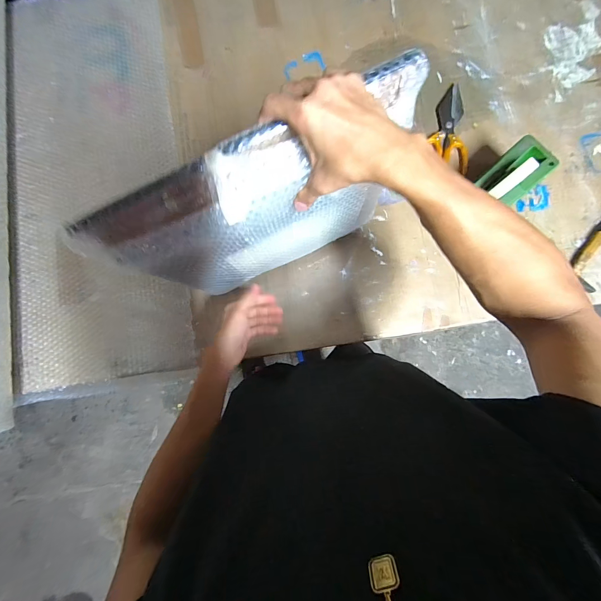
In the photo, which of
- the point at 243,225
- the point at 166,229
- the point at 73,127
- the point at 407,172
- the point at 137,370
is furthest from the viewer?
the point at 73,127

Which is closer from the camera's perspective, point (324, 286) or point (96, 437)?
point (324, 286)

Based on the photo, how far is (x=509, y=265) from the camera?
0.883 feet

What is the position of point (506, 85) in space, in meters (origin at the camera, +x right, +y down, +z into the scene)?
(0.436, -0.455, 0.657)

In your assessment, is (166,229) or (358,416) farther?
(358,416)

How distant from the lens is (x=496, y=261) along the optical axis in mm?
271

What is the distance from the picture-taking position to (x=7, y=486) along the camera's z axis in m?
1.421

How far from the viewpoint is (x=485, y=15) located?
0.686 metres

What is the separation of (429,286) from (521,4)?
2.215 ft

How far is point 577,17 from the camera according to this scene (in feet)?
2.229

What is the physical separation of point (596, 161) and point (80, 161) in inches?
42.80

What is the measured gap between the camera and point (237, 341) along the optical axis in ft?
1.508

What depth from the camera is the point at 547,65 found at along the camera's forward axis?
0.662 meters

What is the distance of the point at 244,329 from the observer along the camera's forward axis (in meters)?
0.467

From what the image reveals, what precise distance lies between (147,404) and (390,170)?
147.6 centimetres

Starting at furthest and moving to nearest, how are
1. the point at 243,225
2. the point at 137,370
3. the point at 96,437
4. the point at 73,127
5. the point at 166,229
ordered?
1. the point at 96,437
2. the point at 73,127
3. the point at 137,370
4. the point at 243,225
5. the point at 166,229

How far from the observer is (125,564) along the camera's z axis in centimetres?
30.0

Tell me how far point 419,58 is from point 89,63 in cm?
79.9

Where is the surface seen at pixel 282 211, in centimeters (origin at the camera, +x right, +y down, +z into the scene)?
(-2.1, -10.2, 35.7)

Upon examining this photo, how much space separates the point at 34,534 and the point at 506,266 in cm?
223.0

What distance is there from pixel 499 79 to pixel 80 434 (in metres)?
2.013

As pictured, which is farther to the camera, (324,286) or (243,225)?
(324,286)

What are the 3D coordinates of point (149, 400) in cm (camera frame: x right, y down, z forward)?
(-67.5, 44.8, 139.0)
